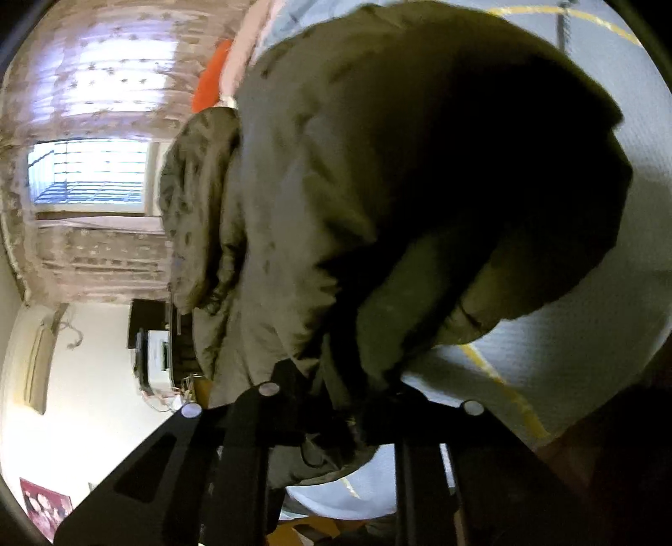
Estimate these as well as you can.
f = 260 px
depth at the spot at (181, 146): 1.0 feet
the white appliance at pixel (158, 361) depth value: 4.3 feet
depth difference (the spot at (165, 303) farther than the spot at (128, 256)): 1.7 feet
camera-to-spot at (119, 237) distance: 4.4 feet
the spot at (228, 135) camera range: 0.8 feet
line length the white appliance at pixel (158, 361) to the spot at (228, 135): 5.4 feet
